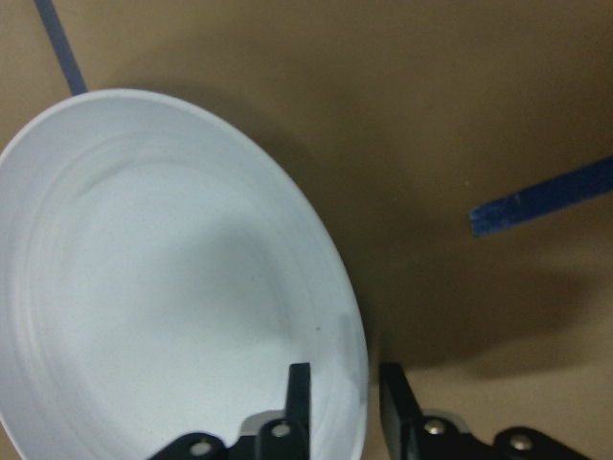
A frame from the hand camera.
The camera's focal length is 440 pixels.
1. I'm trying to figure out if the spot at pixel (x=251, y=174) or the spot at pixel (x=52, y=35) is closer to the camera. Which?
spot at pixel (x=251, y=174)
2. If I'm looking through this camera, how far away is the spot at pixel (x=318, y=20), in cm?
16.1
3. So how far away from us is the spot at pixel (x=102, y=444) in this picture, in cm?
21.9
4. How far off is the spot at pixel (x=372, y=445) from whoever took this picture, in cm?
17.7
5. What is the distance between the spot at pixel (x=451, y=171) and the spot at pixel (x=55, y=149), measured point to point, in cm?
16.2
